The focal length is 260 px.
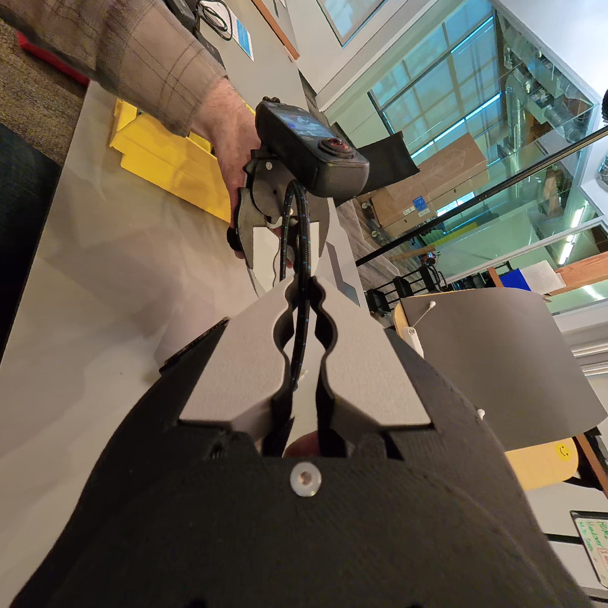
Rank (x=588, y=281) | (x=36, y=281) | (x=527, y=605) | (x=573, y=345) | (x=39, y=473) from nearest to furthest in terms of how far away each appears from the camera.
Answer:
1. (x=527, y=605)
2. (x=39, y=473)
3. (x=36, y=281)
4. (x=588, y=281)
5. (x=573, y=345)

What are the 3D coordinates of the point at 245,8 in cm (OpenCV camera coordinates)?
(-25.2, -127.0, 109.4)

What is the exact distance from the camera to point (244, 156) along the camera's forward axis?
23.9 cm

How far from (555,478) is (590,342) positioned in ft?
13.966

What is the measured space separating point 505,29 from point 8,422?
614.3 centimetres

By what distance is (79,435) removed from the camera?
21.4cm

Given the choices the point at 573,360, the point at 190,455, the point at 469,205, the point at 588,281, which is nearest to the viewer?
the point at 190,455

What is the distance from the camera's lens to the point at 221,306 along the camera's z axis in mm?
379

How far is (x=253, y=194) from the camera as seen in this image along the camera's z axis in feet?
0.710

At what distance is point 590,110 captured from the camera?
266.3 cm

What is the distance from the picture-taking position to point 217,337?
0.090 meters

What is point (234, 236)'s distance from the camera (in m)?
0.253

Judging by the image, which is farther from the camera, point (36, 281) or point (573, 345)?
point (573, 345)

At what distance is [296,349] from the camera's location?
0.140 metres

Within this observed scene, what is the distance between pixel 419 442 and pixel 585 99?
4814 millimetres

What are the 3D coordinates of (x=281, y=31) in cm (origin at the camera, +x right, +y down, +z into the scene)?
(-11.6, -143.8, 134.6)

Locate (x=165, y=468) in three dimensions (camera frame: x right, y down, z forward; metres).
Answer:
(-0.030, 0.035, 0.054)

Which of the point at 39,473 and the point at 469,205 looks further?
the point at 469,205

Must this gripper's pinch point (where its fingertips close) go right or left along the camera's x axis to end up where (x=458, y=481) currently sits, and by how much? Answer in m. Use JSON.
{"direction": "right", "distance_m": 0.032}

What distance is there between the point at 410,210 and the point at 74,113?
3.638 meters

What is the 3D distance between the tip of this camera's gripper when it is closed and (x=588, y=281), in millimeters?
2988

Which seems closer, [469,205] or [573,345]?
[469,205]

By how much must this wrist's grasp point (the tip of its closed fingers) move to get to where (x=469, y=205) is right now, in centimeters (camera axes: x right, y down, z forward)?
(110.8, -64.7, 155.6)

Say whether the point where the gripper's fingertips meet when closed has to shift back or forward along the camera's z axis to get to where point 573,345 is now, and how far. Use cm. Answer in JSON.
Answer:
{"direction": "forward", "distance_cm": 314.3}

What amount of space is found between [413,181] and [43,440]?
14.172 feet

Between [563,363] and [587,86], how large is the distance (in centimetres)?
346.2

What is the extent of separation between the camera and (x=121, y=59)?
202mm
